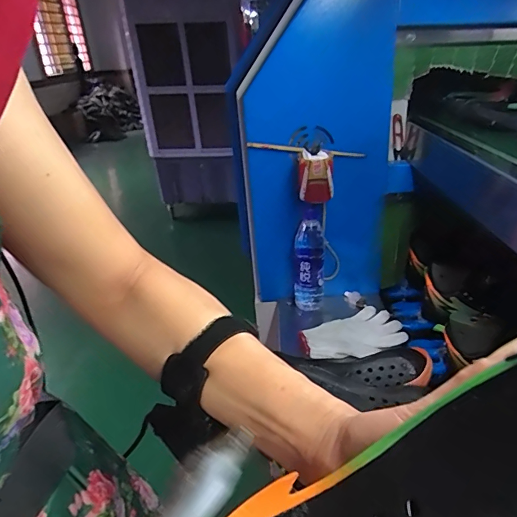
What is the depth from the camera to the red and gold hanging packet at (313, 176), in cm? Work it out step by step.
Opposite edges: (321, 149), (321, 203)
Physical size across the view ≈ 10.2 cm
Size in pixels = 203 - 149 = 54 px
Focal length ≈ 420 px
Distance = focal length × physical size / size in pixels = 420 × 10.2 / 54 = 79.3 cm
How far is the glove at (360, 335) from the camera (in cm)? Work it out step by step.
Opposite edges: (306, 353), (398, 320)
Physical size across the view ≈ 19.6 cm
Size in pixels = √((398 - 306)² + (353 - 320)²) = 98 px
Distance = focal length × physical size / size in pixels = 420 × 19.6 / 98 = 84.0 cm
